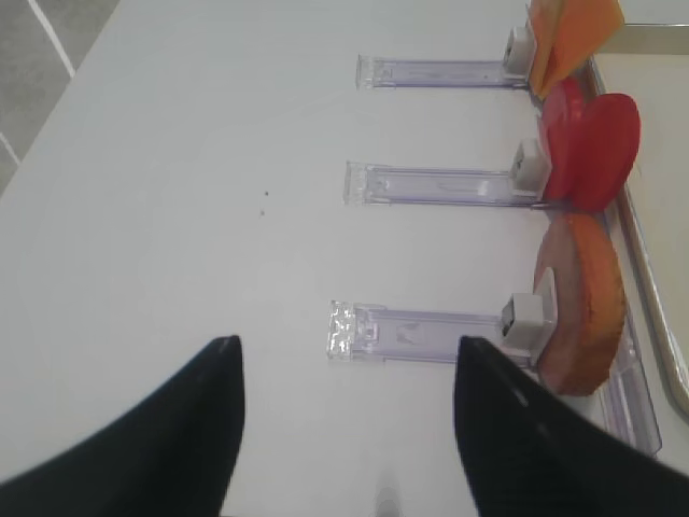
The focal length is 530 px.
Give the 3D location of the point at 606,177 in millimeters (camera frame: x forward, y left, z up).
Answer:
(331, -162, 36)

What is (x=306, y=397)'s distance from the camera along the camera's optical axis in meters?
0.31

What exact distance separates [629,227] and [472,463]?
313 millimetres

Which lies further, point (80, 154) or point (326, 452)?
point (80, 154)

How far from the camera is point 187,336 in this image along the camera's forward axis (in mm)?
342

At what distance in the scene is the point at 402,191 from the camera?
406 mm

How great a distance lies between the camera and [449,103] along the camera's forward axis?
0.46m

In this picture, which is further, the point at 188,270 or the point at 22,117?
the point at 22,117

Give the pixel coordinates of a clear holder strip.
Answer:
(419, 329)

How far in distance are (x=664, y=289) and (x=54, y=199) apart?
0.45 m

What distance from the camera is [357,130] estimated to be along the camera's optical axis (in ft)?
1.48

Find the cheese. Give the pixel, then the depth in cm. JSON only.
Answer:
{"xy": [572, 32], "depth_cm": 42.8}

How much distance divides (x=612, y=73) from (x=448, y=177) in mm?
190

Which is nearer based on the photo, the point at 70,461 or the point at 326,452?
the point at 70,461

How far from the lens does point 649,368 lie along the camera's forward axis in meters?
0.31

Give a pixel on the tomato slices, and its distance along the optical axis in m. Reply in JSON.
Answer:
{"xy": [590, 151], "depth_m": 0.332}

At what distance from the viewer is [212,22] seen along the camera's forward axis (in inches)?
22.24

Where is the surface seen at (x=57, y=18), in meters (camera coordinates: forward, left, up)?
(0.519, 0.281, 0.210)

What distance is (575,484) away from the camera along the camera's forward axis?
0.212ft

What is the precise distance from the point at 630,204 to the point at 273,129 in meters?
0.28
